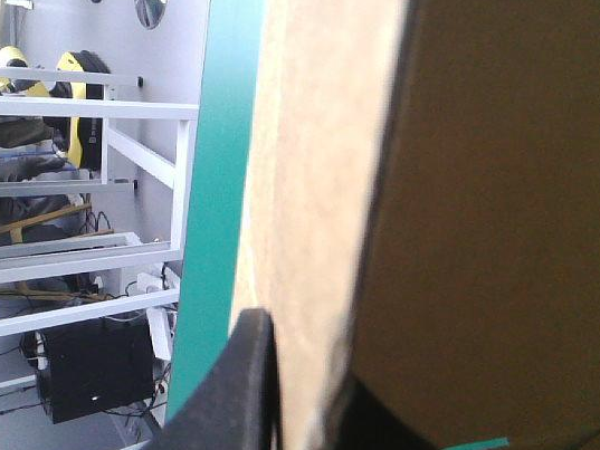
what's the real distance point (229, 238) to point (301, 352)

~44.6 centimeters

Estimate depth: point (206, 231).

~57.6 centimeters

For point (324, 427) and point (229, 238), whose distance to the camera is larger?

Point (229, 238)

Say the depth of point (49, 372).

~280.0 centimeters

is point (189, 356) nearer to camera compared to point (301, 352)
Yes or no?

No

